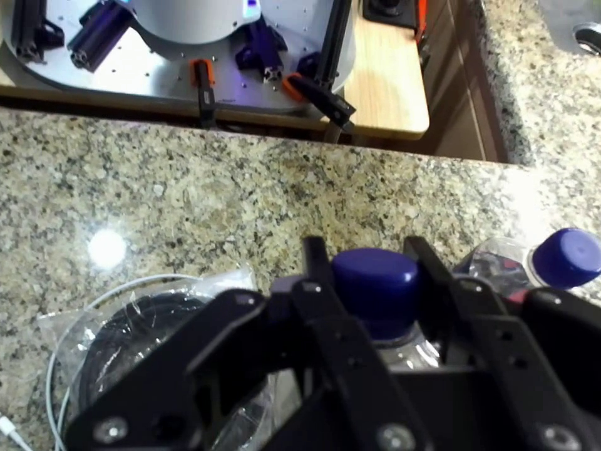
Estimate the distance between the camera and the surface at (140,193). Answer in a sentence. From the lens, the surface at (140,193) is about 0.424 m away.
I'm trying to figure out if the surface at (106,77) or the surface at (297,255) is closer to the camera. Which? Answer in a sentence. When the surface at (106,77) and the surface at (297,255) are compared by distance to the camera, the closer is the surface at (297,255).
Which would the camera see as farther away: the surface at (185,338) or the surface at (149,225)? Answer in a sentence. Between the surface at (185,338) and the surface at (149,225), the greater distance from the camera belongs to the surface at (149,225).
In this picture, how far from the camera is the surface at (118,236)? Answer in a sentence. The distance from the camera to the surface at (118,236) is 0.401 m.
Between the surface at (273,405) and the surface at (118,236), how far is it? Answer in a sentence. In the real scene, the surface at (118,236) and the surface at (273,405) are separated by 0.198 m, point to point.
